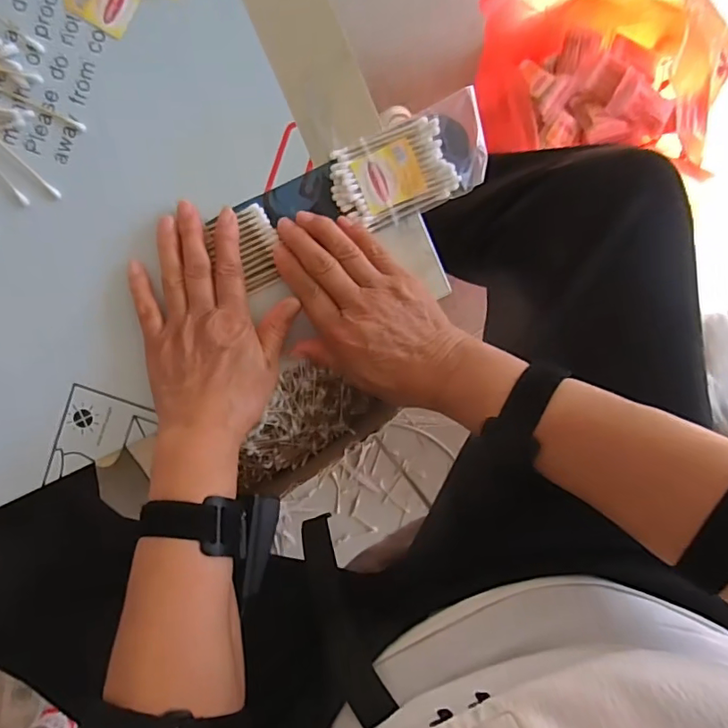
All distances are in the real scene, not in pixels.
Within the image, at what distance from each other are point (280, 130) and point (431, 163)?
0.111 m

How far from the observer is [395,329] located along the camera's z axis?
34.9 cm

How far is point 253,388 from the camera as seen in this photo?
34.2 centimetres

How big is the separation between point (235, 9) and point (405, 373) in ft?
0.918

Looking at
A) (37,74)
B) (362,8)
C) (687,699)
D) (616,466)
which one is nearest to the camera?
(687,699)

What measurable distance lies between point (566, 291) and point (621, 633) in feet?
0.741

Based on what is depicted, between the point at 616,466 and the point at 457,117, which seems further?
the point at 457,117

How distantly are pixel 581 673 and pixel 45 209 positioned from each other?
412mm

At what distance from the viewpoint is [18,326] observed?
1.147ft

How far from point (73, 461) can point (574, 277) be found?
396 mm

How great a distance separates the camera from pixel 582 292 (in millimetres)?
388

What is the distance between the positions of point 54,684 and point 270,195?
40.3cm

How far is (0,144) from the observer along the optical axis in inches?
13.31

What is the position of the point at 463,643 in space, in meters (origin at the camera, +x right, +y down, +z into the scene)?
(0.054, 0.160, 0.291)

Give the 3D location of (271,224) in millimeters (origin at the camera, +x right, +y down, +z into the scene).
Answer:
(-71, -101, 375)

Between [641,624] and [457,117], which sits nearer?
[641,624]

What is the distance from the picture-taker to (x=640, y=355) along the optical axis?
377 mm

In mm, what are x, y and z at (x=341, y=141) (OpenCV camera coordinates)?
(-20, -161, 384)

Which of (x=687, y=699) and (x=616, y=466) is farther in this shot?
(x=616, y=466)

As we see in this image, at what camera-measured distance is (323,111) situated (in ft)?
1.254

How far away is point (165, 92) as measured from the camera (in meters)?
0.366

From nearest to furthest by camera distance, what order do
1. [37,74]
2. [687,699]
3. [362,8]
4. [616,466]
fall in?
[687,699] → [616,466] → [37,74] → [362,8]

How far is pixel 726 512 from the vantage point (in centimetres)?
26.1
